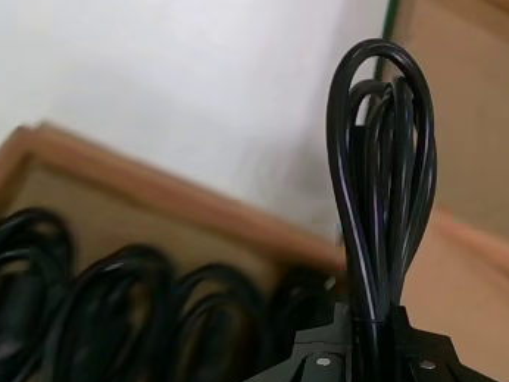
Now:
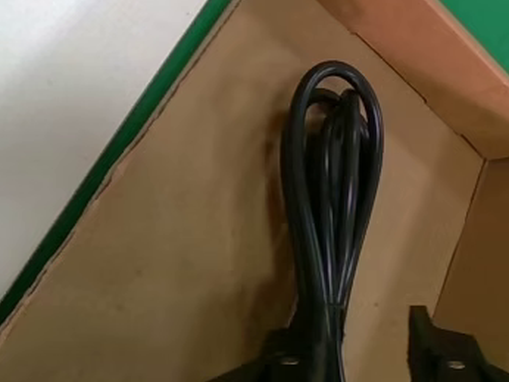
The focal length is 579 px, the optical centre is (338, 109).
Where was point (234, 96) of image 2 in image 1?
[418, 33]
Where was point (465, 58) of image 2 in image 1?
out of view
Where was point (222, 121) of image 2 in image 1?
[417, 46]
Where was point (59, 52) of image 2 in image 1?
[341, 27]
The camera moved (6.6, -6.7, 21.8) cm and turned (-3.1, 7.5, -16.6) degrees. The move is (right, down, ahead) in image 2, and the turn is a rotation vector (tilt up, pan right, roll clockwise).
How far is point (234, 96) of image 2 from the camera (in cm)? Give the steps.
Same point in image 1: (418, 33)
Lens distortion: small
Without the rotation = (418, 33) rotated by (3.1, -7.5, 16.6) degrees = (366, 18)
Parallax in x = 366 - 234 = 132 px
Pixels from centre = 366 - 338 = 28 px
Depth = (focal length · move right - pixels from centre · move ahead) / parallax = (579 · 6.6 - 28 · 21.8) / 132 = (3821.4 - 610.4) / 132 = 3211 / 132 = 24.3 cm
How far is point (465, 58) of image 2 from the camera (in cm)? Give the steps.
Same point in image 1: out of view, so can't triangulate
Estimated depth ≈ 27.4 cm
